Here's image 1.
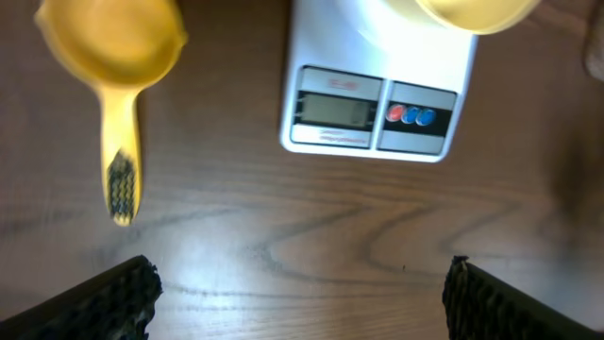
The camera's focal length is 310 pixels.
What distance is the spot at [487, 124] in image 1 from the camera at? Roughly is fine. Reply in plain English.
Looks like 30 cm.
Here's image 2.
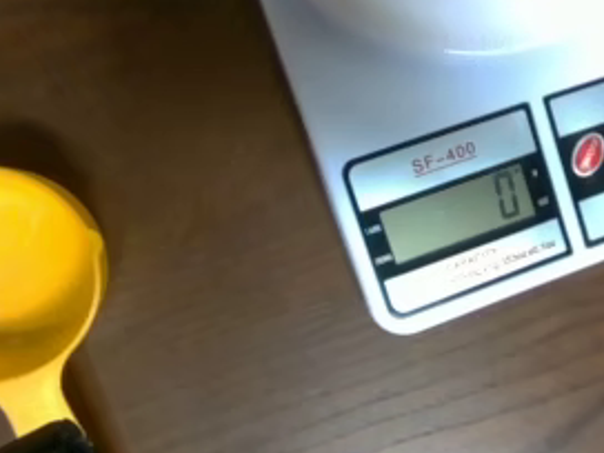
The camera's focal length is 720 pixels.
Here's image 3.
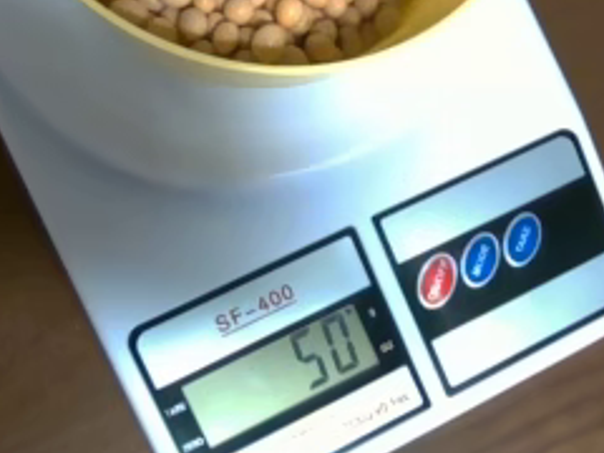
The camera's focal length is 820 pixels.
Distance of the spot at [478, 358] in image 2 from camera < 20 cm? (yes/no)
No.
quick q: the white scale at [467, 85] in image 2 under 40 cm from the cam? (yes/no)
Yes.
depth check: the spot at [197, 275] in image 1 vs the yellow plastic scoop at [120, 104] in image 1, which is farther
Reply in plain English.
The spot at [197, 275] in image 1, it's more distant.
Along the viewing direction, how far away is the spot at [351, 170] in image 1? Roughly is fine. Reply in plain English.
It's 26 cm away.
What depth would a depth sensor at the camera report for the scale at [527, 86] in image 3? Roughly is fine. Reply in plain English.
That's 24 cm.
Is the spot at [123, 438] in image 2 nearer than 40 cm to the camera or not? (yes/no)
Yes.
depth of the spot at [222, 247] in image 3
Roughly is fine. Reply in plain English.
Maybe 22 cm.
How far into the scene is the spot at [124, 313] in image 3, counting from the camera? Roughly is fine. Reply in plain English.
21 cm, roughly.
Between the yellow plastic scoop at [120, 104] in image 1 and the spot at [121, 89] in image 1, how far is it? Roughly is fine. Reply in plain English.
Just about 1 cm.
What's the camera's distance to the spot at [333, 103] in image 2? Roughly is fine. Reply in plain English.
Close to 24 cm.
